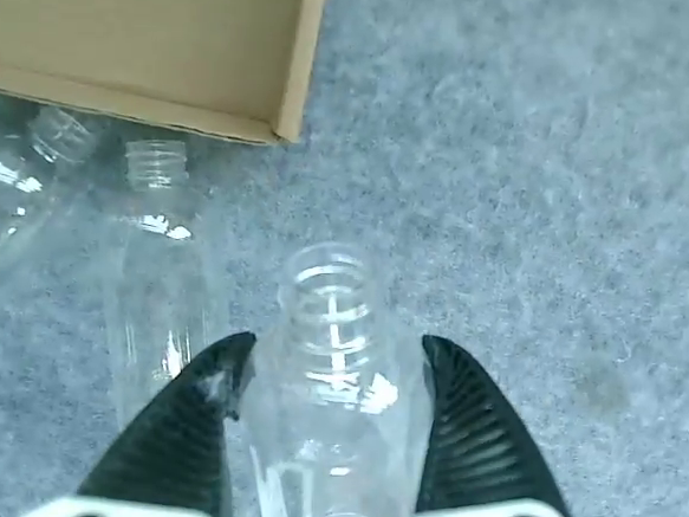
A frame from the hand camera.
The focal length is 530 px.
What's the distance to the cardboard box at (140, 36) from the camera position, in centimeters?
Close to 18.1 centimeters.
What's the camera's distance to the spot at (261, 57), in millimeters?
I'd say 184 millimeters.
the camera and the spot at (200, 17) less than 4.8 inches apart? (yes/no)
no
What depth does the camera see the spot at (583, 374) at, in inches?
That's 8.9 inches.
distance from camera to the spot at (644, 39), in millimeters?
About 187 millimeters.
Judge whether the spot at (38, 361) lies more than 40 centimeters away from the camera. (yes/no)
no
